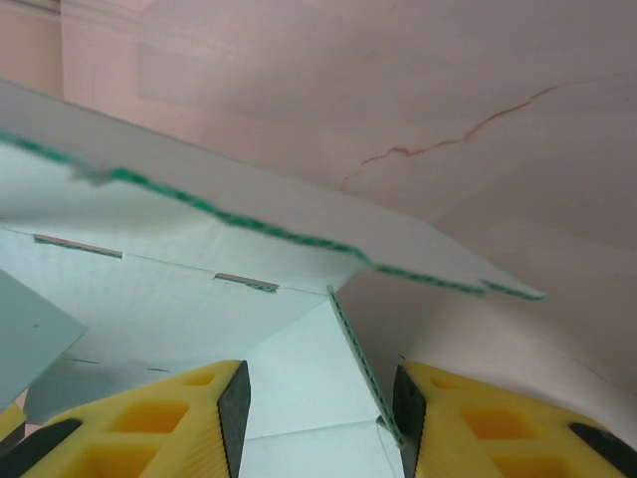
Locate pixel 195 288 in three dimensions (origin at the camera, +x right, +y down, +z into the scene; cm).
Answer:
(-3.9, 1.6, 12.4)

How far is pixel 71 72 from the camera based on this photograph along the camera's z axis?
545mm

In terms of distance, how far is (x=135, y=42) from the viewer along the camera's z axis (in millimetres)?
322

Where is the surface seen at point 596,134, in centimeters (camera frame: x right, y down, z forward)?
(6.2, -2.3, 8.5)

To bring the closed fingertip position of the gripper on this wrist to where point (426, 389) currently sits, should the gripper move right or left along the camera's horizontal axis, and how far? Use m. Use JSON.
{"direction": "right", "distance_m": 0.020}

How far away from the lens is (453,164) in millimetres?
112

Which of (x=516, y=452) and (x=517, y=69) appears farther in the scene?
(x=517, y=69)

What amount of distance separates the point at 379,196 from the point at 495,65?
0.168 ft

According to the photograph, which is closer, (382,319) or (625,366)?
(625,366)

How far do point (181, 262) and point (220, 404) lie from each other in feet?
0.168

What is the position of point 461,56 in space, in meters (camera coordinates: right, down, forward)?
(0.040, -0.051, 0.108)

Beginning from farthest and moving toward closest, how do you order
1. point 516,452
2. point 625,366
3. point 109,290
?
point 109,290, point 625,366, point 516,452

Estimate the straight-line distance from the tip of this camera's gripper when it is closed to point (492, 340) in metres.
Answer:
0.049

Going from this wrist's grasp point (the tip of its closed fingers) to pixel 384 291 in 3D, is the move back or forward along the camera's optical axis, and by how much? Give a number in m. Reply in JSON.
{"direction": "forward", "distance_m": 0.041}

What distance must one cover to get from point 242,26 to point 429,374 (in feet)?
0.605

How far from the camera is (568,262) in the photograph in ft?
0.299

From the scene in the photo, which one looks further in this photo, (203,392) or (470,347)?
(470,347)

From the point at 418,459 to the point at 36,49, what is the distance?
0.791 meters

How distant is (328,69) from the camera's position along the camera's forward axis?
0.148 metres

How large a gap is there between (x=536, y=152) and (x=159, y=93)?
0.268 m

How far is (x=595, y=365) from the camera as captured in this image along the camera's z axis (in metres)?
0.088

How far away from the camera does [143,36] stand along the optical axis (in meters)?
0.305

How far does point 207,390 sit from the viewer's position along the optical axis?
74mm

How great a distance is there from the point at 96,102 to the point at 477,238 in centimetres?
47.3

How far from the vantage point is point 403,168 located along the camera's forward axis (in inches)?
4.93

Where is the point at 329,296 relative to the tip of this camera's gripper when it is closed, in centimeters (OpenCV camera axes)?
(0.3, -1.5, 3.5)

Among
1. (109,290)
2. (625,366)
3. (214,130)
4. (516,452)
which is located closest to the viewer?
(516,452)
